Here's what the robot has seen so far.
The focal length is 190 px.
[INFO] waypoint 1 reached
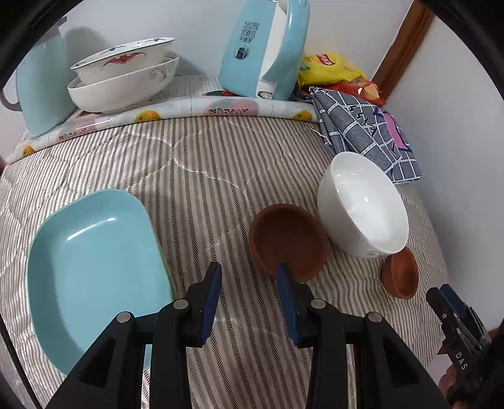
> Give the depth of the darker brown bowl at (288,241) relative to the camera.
180 millimetres.
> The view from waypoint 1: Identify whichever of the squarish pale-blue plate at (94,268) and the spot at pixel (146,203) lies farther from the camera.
The spot at pixel (146,203).
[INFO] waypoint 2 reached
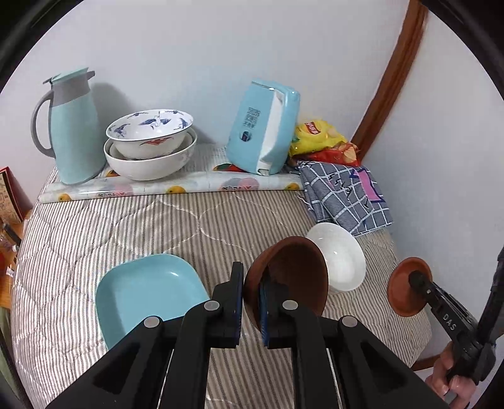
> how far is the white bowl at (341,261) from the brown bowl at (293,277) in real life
217 millimetres.
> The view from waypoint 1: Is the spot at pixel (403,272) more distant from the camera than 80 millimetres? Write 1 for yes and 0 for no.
1
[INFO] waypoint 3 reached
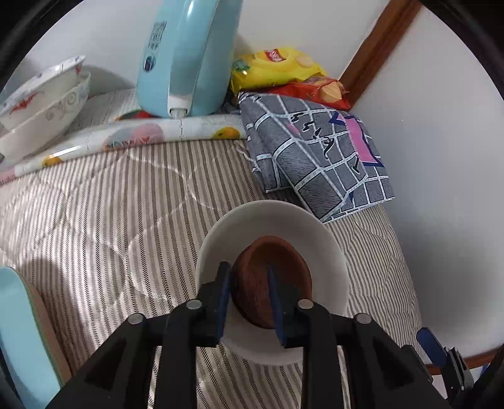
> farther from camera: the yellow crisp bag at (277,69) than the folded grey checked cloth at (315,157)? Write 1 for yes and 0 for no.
1
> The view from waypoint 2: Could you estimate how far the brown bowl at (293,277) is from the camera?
141 millimetres.
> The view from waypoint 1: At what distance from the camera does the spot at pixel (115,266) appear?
133 millimetres.
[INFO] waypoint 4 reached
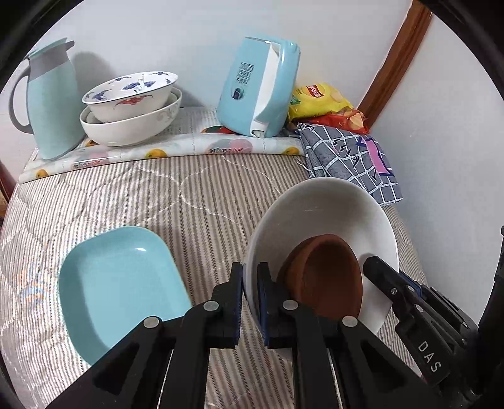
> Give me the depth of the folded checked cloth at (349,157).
352 millimetres.
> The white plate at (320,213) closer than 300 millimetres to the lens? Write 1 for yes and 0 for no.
1
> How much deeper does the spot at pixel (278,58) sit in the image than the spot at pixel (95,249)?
44 millimetres.
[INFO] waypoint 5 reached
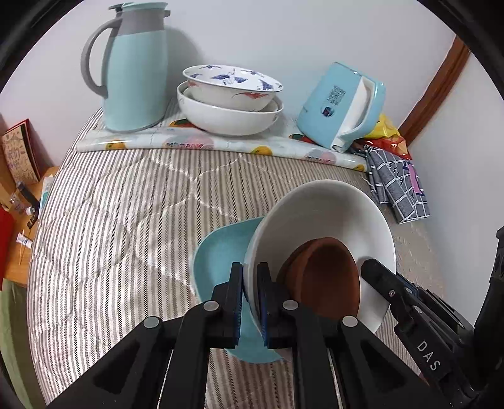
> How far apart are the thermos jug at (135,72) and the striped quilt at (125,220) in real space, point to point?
226 millimetres.
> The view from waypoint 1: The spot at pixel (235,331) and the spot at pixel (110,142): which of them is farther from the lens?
The spot at pixel (110,142).
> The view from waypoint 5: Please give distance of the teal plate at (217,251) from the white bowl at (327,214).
117 millimetres.
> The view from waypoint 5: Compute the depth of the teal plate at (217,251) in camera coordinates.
201 millimetres.
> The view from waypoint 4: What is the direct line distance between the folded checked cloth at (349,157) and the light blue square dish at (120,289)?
449 millimetres.
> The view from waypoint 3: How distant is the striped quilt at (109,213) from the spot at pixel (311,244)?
197 millimetres.
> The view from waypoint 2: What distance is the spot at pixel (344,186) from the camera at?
422 millimetres.
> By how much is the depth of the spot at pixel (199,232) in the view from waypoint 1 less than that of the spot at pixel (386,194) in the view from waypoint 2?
384 millimetres.
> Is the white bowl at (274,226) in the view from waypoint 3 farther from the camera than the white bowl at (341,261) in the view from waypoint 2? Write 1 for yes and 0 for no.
0
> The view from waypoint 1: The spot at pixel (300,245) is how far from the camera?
178 millimetres.
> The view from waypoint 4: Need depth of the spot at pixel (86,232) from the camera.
193 millimetres.
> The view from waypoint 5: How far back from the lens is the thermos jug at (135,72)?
193 millimetres.
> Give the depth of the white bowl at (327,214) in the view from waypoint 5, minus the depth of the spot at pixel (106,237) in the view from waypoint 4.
-25 millimetres.
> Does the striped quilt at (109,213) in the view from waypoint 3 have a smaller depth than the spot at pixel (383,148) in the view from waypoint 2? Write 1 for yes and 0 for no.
1
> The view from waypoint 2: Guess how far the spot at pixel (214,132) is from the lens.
474 millimetres.
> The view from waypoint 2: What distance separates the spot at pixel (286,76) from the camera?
396 millimetres.
